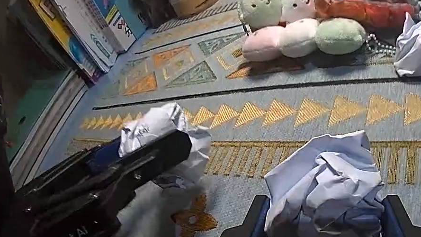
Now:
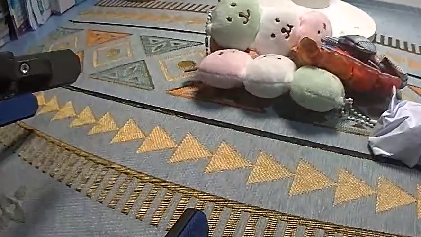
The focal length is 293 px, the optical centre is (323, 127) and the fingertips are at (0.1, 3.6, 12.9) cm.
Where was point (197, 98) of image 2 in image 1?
[251, 74]
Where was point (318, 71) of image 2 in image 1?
[335, 20]
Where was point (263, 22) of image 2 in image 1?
out of view
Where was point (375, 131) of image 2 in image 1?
[397, 56]
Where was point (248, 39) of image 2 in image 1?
[276, 15]
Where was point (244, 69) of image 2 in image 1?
[277, 39]
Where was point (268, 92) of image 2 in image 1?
[300, 51]
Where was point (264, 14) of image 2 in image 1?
out of view
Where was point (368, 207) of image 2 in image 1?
[397, 122]
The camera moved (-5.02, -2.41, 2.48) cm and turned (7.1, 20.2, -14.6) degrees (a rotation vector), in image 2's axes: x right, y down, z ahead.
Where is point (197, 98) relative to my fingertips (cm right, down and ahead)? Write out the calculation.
In image 1: (251, 74)
Lens distortion: too large to triangulate
Estimated depth ≈ 21.7 cm
Right of the camera ≈ -10.1 cm
Down from the camera ≈ -2.4 cm
From the fingertips = (right, down, depth) − fingertips = (-10.1, -2.4, 21.7) − (0.1, 3.6, 12.9) = (-10.2, -6.0, 8.8) cm
Between the fingers? no
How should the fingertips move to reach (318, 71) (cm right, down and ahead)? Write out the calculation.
In image 1: (335, 20)
Lens distortion: small
Corrected for the turn = (335, 20) rotated by (-7.1, -20.2, 14.6) degrees = (254, 50)
Parallax in x = 254 − 318 = -64 px
Pixels from centre = 254 − 323 = -69 px
Depth = (focal length × move right − pixels from centre × move ahead) ÷ parallax = (293 × (-5.02) − (-69) × 2.48) ÷ (-64) = (-1470.86 − (-171.12)) ÷ (-64) = -1299.74 ÷ (-64) = 20.3 cm
Right of the camera = (x − centre x) × depth ÷ focal length = (318 − 323) × 20.3 ÷ 293 = -0.3 cm
Down from the camera = (y − centre y) × depth ÷ focal length = (71 − 127) × 20.3 ÷ 293 = -3.9 cm
From the fingertips = (right, down, depth) − fingertips = (-0.3, -3.9, 20.3) − (0.1, 3.6, 12.9) = (-0.4, -7.5, 7.4) cm
Between the fingers? no
